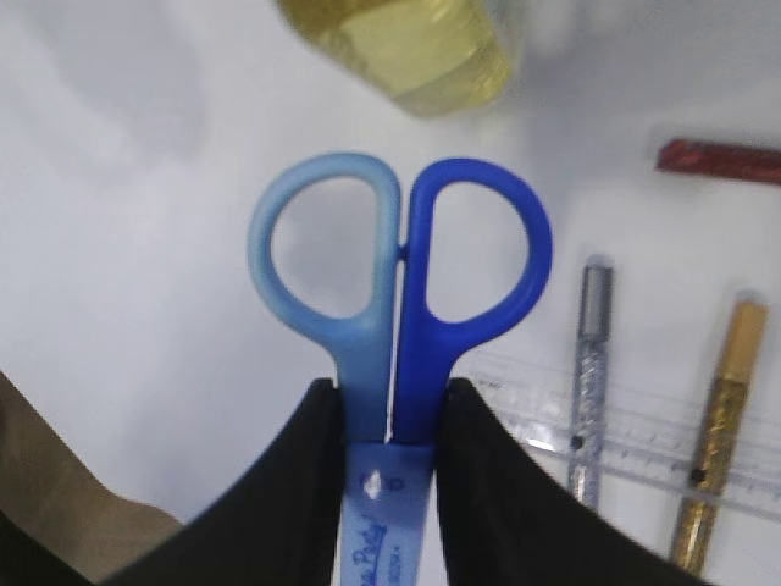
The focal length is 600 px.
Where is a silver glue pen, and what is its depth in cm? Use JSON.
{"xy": [590, 387], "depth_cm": 27.1}
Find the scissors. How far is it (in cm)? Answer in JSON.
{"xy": [388, 460], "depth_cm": 11.2}
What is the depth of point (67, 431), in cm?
40.2
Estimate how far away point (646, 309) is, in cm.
27.1
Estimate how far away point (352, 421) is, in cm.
11.0
